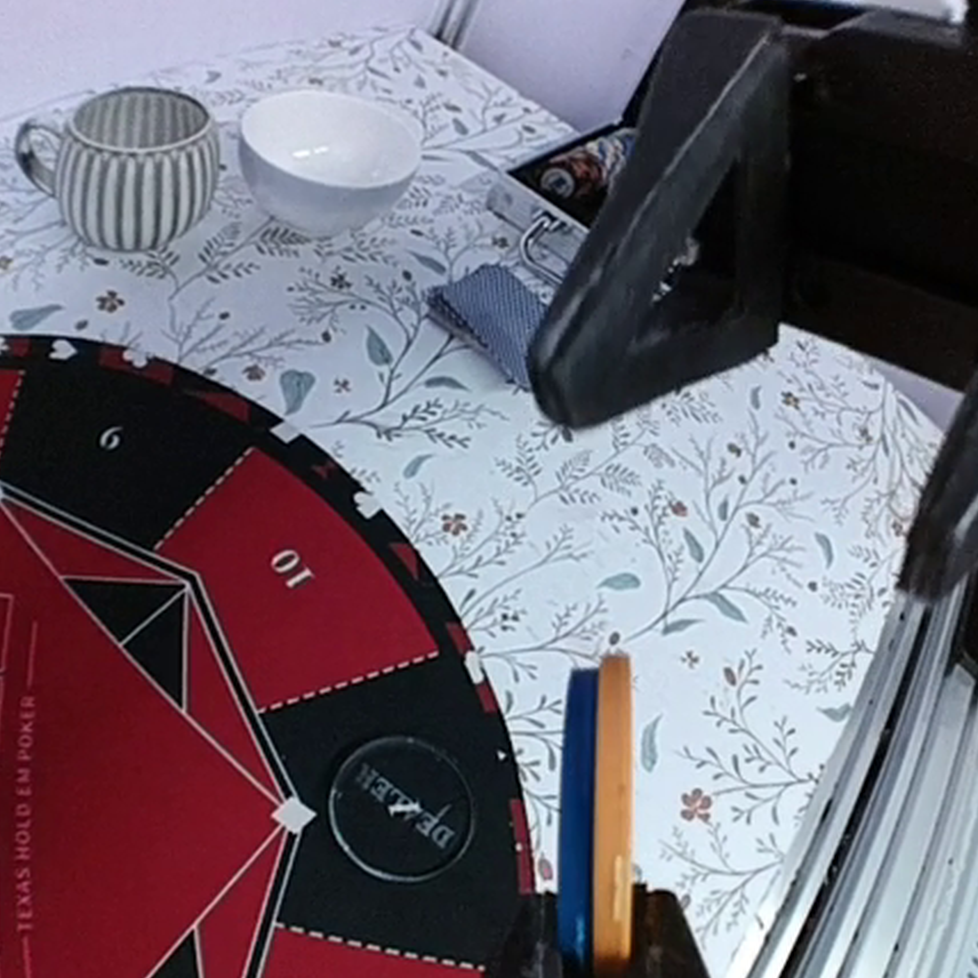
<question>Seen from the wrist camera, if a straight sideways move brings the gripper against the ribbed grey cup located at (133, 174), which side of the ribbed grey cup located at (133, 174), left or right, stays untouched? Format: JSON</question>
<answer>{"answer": "left"}</answer>
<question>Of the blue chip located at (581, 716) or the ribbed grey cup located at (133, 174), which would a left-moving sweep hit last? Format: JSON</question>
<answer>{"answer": "the ribbed grey cup"}</answer>
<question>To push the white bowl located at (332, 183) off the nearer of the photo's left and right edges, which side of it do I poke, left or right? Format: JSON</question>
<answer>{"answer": "right"}</answer>
